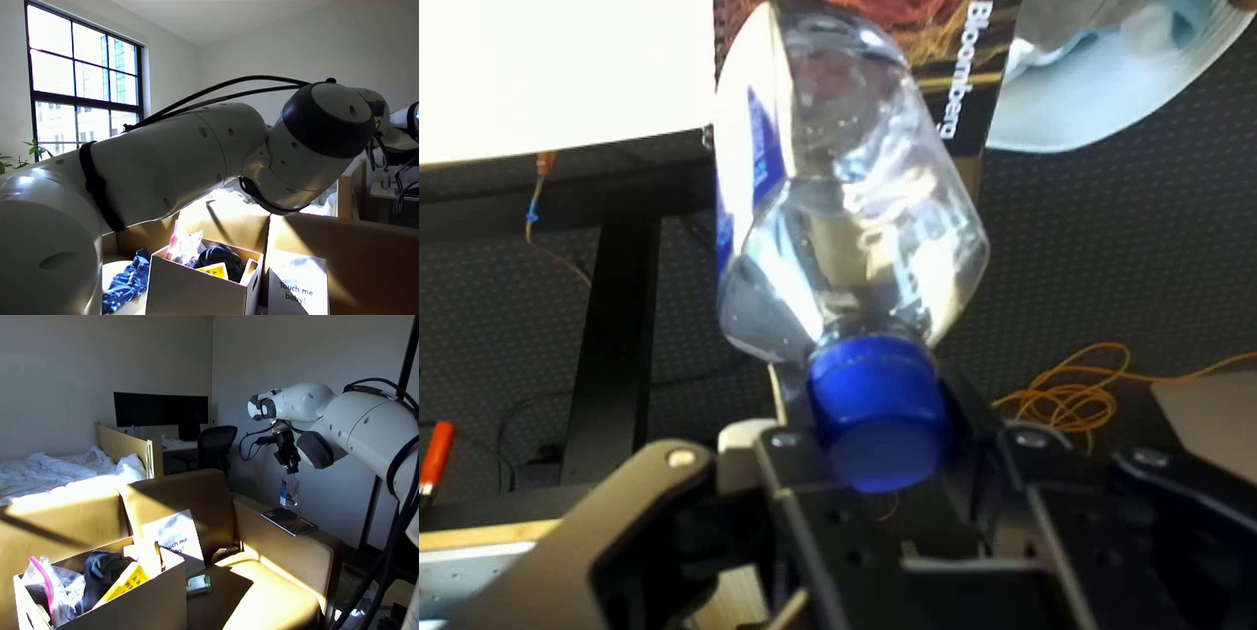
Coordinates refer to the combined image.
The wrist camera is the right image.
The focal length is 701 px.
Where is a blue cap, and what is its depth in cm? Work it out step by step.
Location: (880, 413)
Edges: (863, 337), (897, 490)
Apparent span = sqrt((897 - 863)^2 + (490 - 337)^2) = 157 px
Physical span: about 3.6 cm
Distance from the camera = focal length * physical span / apparent span = 701 * 3.6 / 157 = 16.1 cm
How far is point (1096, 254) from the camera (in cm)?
138.3
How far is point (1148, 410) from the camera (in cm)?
173.3
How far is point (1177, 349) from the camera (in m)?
1.603
